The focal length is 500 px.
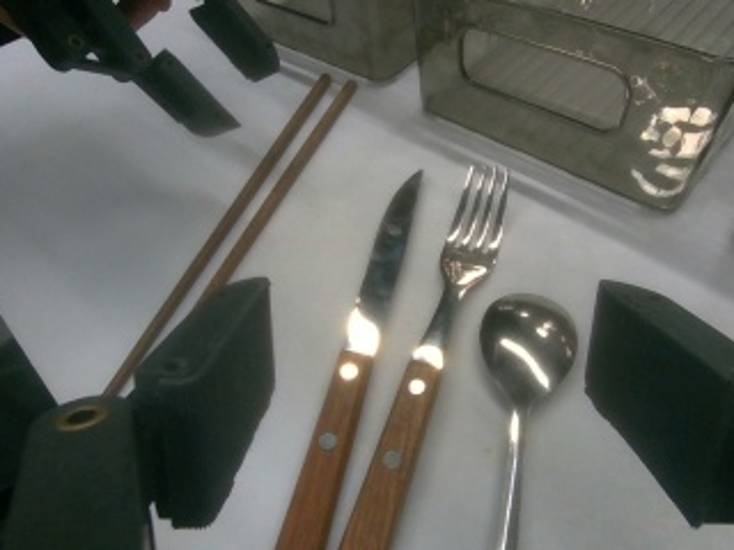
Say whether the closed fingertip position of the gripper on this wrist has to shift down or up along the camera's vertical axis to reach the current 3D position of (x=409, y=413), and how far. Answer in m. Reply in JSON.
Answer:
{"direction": "down", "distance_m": 0.042}

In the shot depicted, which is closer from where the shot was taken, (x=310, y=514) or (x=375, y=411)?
(x=310, y=514)

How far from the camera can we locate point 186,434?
0.067 metres

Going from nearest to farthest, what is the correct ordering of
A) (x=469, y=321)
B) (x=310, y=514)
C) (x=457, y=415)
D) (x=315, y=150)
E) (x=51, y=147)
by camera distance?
(x=310, y=514) < (x=457, y=415) < (x=469, y=321) < (x=315, y=150) < (x=51, y=147)

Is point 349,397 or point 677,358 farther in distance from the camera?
point 349,397

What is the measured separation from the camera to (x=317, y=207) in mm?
259

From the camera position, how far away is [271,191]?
0.876ft

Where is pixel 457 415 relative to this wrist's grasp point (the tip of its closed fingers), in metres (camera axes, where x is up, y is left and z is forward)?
(-0.046, -0.021, 0.072)

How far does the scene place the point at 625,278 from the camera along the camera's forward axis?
0.208 m

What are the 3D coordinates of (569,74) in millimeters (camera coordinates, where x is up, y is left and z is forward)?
(119, -120, 290)

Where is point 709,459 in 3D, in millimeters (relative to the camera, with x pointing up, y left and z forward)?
(-26, -48, 68)

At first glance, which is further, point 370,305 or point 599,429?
point 370,305

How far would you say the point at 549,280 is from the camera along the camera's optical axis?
0.697ft

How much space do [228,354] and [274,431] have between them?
12.4 cm

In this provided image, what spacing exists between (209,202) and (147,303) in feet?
0.217

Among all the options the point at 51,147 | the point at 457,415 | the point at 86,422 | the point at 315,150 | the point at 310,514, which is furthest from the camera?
the point at 51,147

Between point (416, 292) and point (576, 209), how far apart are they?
3.47 inches

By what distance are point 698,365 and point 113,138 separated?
34.1cm

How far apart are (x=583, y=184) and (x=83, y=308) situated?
24.9 centimetres

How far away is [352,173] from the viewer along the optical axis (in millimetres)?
271

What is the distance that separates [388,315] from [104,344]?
128 mm

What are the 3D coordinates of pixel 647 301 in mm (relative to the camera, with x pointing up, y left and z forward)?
(-5, -50, 86)

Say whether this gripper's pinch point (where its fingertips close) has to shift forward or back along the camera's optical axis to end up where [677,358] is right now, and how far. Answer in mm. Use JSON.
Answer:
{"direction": "back", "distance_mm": 38}

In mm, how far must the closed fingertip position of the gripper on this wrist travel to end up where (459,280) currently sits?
108

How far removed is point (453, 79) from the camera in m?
0.258

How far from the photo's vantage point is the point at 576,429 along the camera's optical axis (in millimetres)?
174

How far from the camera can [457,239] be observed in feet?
0.762
